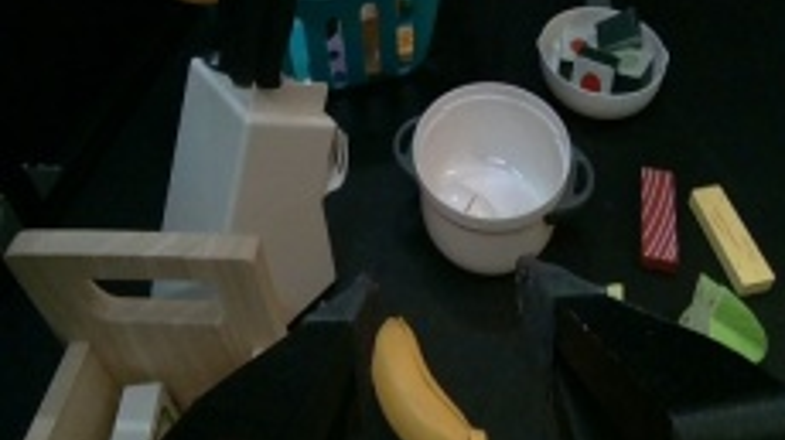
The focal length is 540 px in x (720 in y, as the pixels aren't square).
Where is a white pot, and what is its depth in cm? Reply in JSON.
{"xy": [493, 165], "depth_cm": 42.6}
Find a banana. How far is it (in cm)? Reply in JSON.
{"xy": [411, 400], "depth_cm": 30.9}
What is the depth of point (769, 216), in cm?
40.9
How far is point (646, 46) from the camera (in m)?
0.48
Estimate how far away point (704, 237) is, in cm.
39.9
